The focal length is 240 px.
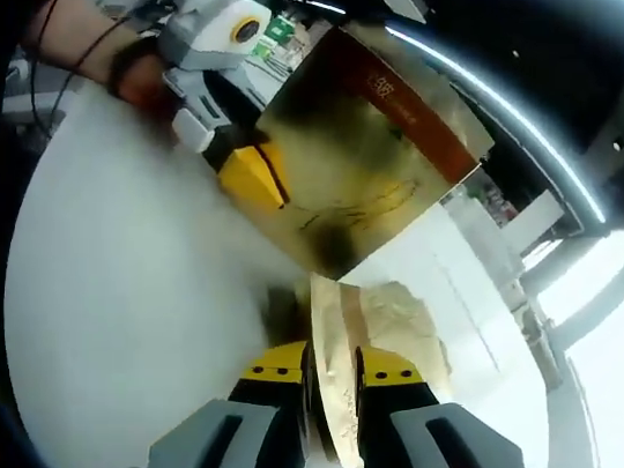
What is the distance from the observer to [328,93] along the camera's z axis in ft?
0.420

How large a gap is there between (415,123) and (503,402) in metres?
0.469

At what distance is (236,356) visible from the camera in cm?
11.9

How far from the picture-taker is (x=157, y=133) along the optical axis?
0.176 meters

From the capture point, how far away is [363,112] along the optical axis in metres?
0.127

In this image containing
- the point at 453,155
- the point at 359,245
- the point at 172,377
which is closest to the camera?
the point at 172,377

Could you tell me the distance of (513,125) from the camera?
3.121 metres

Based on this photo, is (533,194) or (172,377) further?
(533,194)

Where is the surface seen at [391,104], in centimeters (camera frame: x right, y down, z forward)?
(4.3, -7.3, 11.9)

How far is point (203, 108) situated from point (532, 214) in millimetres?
6241

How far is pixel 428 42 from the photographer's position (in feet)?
10.327

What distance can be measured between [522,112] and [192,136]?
451.9cm

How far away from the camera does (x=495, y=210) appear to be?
4.661 meters

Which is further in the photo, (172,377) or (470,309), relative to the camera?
(470,309)

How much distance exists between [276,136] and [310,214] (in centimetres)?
5.9

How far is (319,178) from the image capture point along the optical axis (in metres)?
0.157

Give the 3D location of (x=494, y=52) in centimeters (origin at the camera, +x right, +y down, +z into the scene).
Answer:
(246.1, -259.2, 199.7)
